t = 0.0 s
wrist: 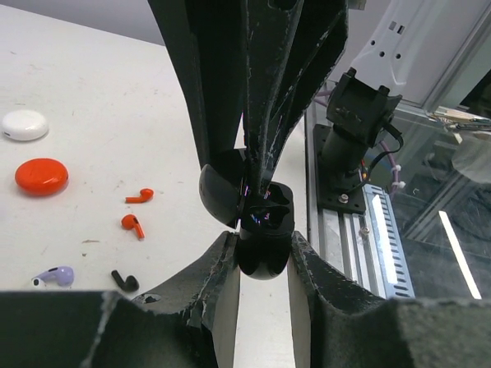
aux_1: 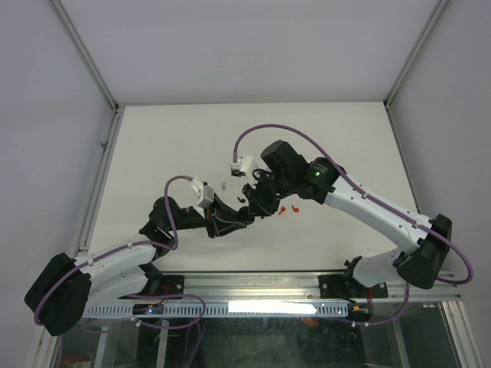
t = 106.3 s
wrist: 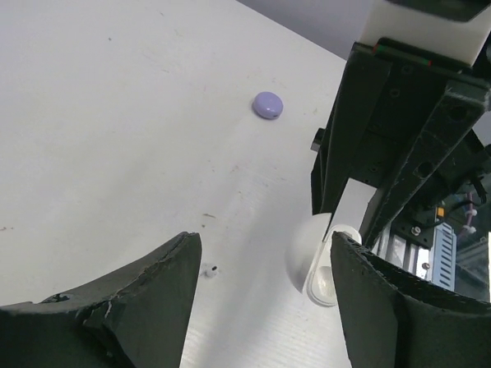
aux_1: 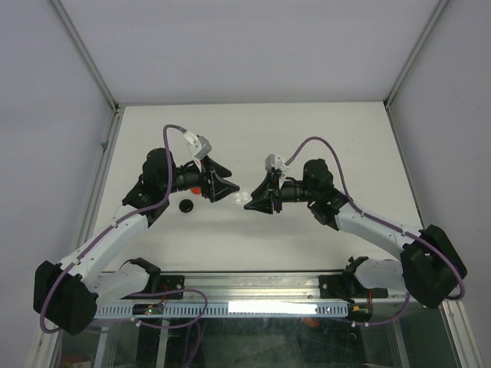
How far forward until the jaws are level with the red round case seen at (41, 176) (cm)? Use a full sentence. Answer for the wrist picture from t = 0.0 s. The gripper's remaining advance to be level with the red round case seen at (41, 176) is 15.6 centimeters.
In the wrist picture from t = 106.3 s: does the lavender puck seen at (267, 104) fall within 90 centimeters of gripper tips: Yes.
